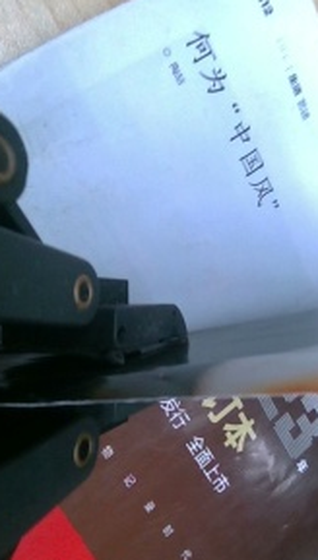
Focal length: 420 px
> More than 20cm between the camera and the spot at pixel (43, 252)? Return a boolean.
False
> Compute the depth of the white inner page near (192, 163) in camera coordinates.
About 13.0cm from the camera.
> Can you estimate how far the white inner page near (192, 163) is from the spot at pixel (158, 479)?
approx 9.8cm
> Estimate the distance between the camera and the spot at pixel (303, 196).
About 14.7cm.
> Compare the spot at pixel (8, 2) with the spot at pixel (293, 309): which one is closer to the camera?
That's the spot at pixel (8, 2).
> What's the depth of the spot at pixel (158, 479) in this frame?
About 12.8cm from the camera.
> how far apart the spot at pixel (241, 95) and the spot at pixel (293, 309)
It's about 7.3cm.
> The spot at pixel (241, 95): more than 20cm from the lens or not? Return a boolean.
False
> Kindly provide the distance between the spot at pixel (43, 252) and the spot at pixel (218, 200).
About 8.2cm apart.
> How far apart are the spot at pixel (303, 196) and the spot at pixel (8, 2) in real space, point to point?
Approximately 10.3cm.
